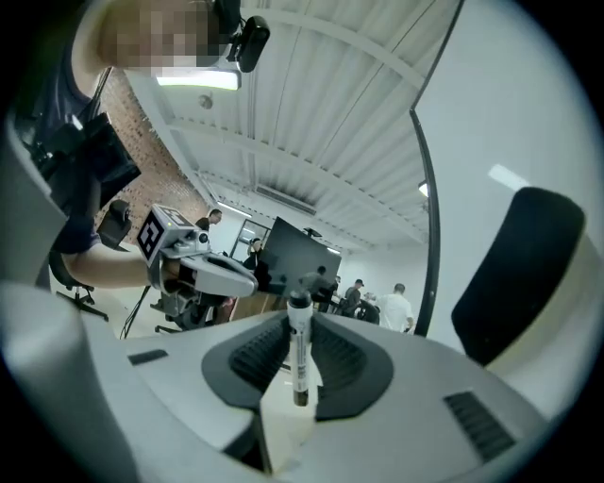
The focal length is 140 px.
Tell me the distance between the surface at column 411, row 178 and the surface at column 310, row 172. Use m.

roughly 1.52 meters

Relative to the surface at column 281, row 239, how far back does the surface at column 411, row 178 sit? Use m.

roughly 0.31 meters

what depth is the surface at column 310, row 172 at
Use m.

roughly 2.14 meters

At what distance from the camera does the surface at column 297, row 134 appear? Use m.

roughly 1.69 meters

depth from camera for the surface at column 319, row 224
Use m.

roughly 3.99 meters

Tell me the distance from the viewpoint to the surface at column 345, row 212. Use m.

roughly 3.21 meters

